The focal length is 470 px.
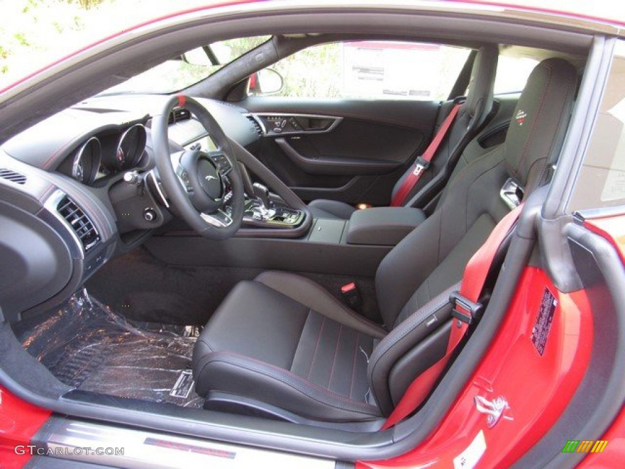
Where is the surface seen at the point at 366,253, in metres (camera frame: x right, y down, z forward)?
(0.21, 0.07, 1.82)

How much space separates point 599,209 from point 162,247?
1.60 meters

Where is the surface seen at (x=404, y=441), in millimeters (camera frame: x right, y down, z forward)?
(199, 448, 1021)

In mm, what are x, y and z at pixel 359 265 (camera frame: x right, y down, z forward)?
(184, 120, 1833)

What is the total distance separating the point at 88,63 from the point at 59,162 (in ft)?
1.75

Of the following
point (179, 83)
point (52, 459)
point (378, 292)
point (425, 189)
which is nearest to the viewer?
point (52, 459)

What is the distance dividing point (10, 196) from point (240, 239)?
84 centimetres

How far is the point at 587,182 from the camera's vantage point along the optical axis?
0.73 m

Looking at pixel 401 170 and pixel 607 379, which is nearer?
pixel 607 379

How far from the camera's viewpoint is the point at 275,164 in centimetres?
322

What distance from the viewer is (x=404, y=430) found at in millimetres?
1056

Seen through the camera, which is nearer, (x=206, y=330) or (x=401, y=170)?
(x=206, y=330)

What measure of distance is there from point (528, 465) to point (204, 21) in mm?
953

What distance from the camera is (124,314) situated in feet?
6.61

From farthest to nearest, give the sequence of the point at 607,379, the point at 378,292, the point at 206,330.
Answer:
the point at 378,292, the point at 206,330, the point at 607,379

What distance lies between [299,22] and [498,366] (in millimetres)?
709

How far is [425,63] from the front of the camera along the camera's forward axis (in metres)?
2.80

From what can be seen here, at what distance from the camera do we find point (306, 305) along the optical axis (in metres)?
1.65

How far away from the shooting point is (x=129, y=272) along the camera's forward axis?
1.97m

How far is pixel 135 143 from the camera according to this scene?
5.36 ft

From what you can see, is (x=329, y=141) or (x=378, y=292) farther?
(x=329, y=141)

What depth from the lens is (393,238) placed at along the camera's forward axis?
5.97 feet

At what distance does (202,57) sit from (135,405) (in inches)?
91.7
